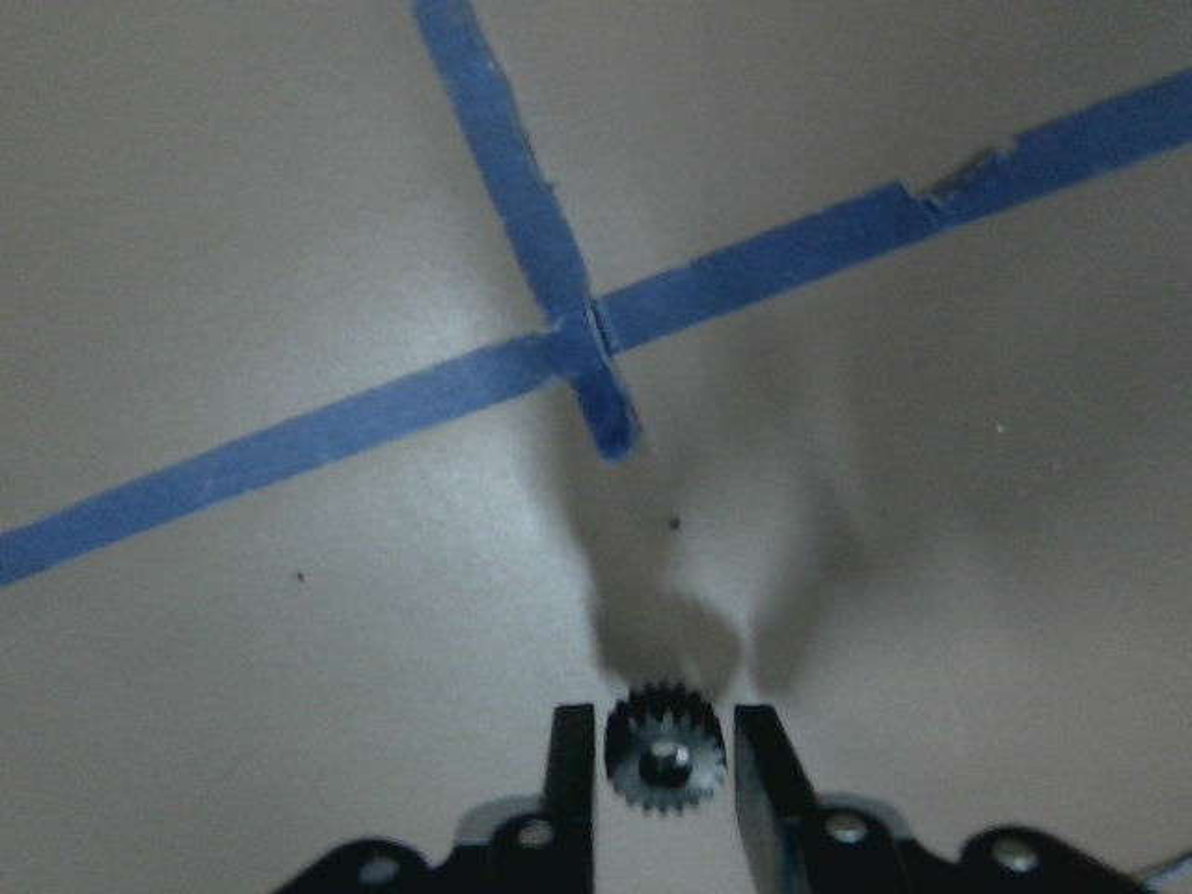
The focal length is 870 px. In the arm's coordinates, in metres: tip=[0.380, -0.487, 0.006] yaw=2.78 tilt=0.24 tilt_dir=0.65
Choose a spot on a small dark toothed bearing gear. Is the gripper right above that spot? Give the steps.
Small dark toothed bearing gear: pixel (663, 744)
Going straight down, the gripper lands at: (663, 758)
Gap right in the picture: about 0.001 m
Gap up in the picture: about 0.004 m
Picture right, in the arm's axes = (cos(yaw), sin(yaw)) = (cos(2.78), sin(2.78)) = (-0.935, 0.354)
Picture up, in the arm's axes = (-sin(yaw), cos(yaw)) = (-0.354, -0.935)
Move = gap right * picture right + gap up * picture up = 0.001 * (-0.935, 0.354) + 0.004 * (-0.354, -0.935) = (-0.002, -0.003) m
Goal = tip + move = (0.380, -0.487) + (-0.002, -0.003) = (0.378, -0.490) m
Length of the move = sqrt((-0.002)^2 + (-0.003)^2) = 0.004 m
Lined up (within 0.02 m)? 0.004 < 0.02, so yes
